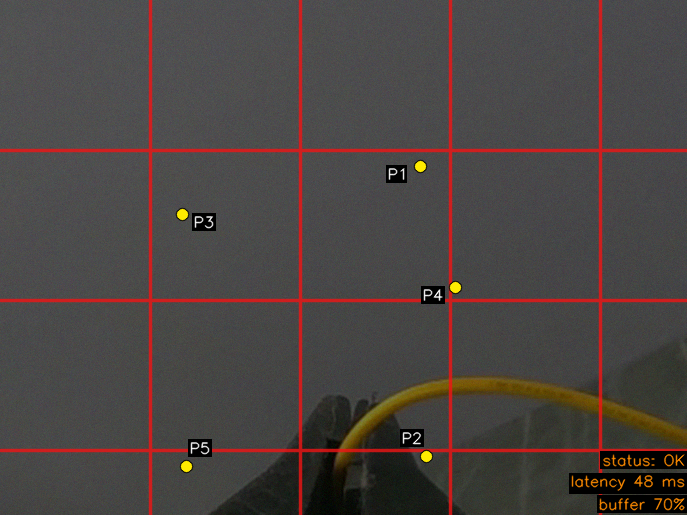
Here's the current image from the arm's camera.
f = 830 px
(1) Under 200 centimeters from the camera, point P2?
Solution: Yep
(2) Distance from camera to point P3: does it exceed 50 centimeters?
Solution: Yep
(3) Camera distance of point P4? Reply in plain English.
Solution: Looks like 73.2 centimeters.
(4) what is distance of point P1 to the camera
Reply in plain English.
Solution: Depth: 67.0 centimeters.
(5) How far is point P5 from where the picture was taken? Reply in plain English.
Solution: It's about 84.7 centimeters away.
